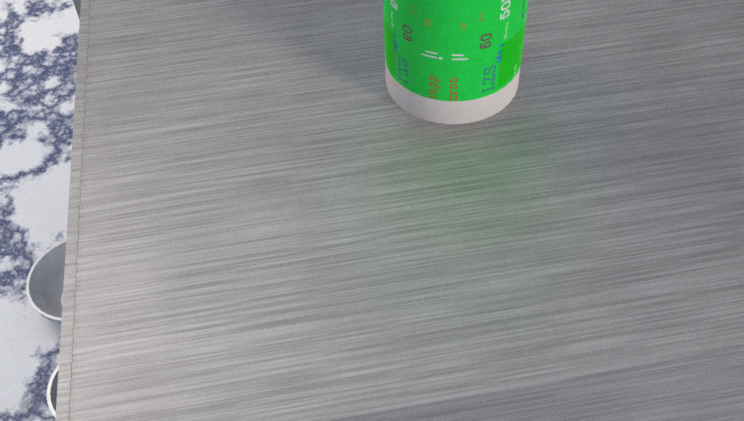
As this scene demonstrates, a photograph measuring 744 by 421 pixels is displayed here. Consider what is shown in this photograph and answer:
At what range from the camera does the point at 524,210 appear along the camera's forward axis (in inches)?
15.82

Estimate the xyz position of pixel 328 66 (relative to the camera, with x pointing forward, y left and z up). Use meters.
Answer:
(0.469, 0.022, 0.075)

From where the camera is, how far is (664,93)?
44.7 centimetres

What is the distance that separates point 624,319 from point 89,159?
25.5cm

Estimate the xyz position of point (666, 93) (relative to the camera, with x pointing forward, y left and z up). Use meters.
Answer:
(0.447, -0.145, 0.058)

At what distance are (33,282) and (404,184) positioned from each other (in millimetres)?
674

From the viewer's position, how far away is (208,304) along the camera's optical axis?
0.375 m

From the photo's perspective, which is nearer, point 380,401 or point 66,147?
point 380,401

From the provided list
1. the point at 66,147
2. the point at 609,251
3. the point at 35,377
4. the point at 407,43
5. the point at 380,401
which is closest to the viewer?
the point at 380,401

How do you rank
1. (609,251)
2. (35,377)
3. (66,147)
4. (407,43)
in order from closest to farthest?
(609,251) → (407,43) → (35,377) → (66,147)

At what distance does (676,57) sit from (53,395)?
60.1 cm

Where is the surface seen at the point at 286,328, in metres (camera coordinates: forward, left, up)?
(0.367, 0.035, -0.048)

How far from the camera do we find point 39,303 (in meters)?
0.960

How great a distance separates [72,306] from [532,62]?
0.253m

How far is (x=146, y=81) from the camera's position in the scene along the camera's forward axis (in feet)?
1.532

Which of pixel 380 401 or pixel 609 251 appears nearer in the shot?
pixel 380 401

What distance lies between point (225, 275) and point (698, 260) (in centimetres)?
20.0

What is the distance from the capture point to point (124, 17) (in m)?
0.502

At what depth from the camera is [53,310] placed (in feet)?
3.167

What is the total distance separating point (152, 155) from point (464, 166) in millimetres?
148

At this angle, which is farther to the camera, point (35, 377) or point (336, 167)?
point (35, 377)

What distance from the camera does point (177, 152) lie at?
17.05 inches

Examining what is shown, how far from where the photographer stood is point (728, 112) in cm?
43.7
